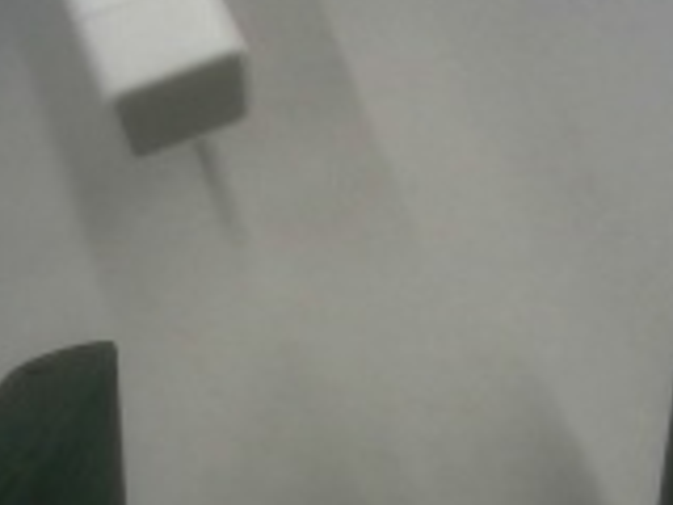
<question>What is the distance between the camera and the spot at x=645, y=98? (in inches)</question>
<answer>6.1 inches</answer>
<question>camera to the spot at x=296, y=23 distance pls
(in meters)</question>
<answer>0.165 meters</answer>
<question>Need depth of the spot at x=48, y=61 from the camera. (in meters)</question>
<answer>0.163 meters</answer>
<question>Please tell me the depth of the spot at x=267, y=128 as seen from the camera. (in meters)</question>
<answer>0.155 meters</answer>
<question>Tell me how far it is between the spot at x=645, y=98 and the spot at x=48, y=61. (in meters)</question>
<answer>0.102 meters</answer>
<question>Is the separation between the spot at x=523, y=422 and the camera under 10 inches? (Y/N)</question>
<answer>Y</answer>
